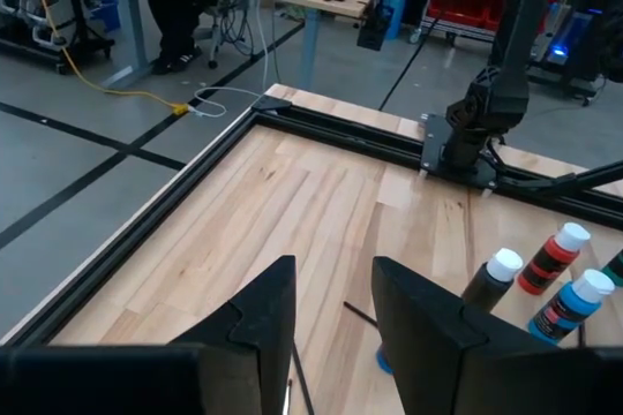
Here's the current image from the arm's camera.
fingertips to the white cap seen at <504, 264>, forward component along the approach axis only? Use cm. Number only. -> 22.8
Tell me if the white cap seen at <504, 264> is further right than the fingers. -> yes
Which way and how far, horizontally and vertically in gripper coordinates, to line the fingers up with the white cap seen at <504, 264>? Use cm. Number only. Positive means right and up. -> (18.7, -11.8)
